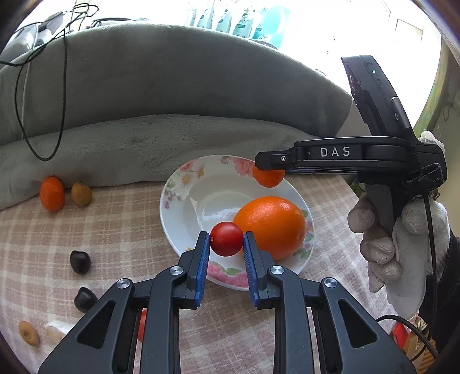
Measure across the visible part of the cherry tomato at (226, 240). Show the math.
Physical span ≈ 2.5 cm
Edge pixels: (226, 221), (226, 256)
Span in pixels = 256 − 221 = 35 px
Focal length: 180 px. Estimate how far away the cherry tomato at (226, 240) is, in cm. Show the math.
Depth = focal length × physical span ÷ span in pixels = 180 × 2.5 ÷ 35 = 12.9 cm
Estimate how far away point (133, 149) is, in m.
0.18
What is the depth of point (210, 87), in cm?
20.7
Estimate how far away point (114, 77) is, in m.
0.15
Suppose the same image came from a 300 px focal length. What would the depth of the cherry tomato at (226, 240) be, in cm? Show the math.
Depth = focal length × physical span ÷ span in pixels = 300 × 2.5 ÷ 35 = 21.4 cm
